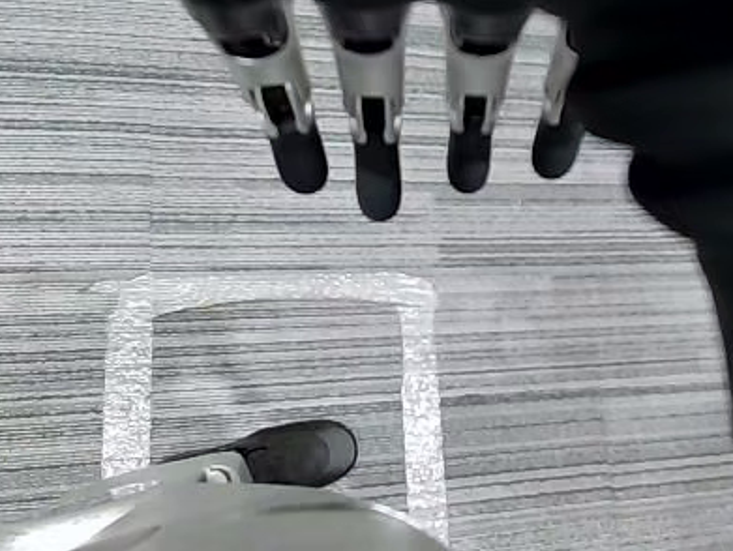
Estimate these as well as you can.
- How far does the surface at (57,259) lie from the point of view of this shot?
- 0.579 meters
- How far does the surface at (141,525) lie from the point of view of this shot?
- 0.175 meters
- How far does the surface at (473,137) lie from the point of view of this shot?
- 0.166 meters
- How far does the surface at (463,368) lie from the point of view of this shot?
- 0.588 meters
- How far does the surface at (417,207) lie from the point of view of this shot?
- 0.623 meters
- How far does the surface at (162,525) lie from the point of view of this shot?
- 0.165 meters
